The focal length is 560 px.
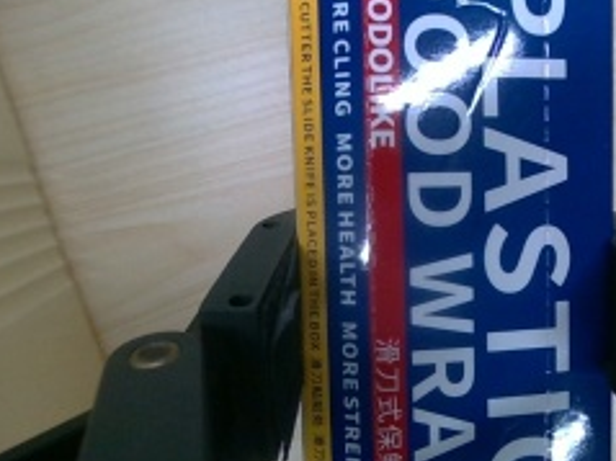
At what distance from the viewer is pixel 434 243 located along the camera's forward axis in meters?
0.085

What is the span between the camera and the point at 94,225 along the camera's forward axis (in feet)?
0.838

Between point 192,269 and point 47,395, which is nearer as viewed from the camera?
point 47,395

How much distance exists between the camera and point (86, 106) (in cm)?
24.7

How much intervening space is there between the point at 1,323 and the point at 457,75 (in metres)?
0.170

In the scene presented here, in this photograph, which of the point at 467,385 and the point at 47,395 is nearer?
the point at 467,385

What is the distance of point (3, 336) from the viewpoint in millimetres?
191

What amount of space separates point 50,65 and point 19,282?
3.58 inches

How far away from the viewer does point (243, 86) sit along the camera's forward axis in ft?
0.807

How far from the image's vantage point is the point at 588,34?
8.1 cm

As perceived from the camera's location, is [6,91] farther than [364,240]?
Yes

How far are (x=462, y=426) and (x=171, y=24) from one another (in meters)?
0.210

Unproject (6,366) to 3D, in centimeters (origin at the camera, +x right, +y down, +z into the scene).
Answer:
(-9.1, 4.2, 18.8)

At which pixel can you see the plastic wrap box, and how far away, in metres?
(454, 166), 0.084 metres

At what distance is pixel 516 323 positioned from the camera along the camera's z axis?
0.278 ft

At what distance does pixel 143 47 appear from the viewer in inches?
9.57

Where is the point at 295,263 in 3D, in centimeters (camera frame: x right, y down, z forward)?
(-0.2, 0.5, 9.0)
